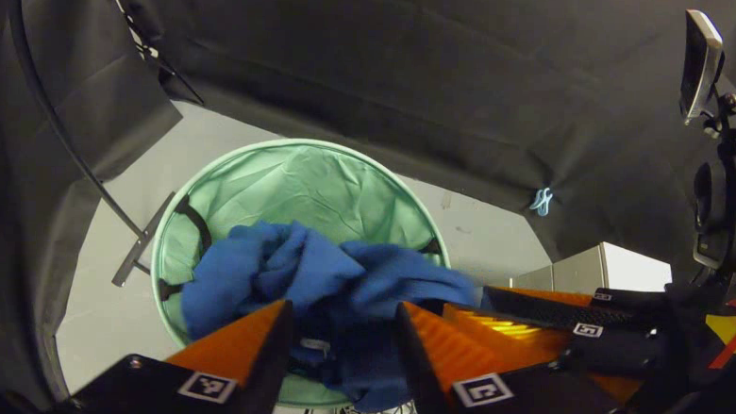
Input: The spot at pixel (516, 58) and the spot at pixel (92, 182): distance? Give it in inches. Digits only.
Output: 36.0
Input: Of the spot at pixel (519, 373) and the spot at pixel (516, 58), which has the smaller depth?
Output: spot at pixel (519, 373)
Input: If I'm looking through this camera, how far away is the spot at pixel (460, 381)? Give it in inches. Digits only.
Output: 3.1
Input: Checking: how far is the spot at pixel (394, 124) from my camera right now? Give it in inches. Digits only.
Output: 33.2
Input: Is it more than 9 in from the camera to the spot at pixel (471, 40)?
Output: yes
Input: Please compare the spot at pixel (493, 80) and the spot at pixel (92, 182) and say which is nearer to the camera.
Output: spot at pixel (92, 182)
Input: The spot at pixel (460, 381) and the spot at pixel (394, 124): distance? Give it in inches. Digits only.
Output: 33.0
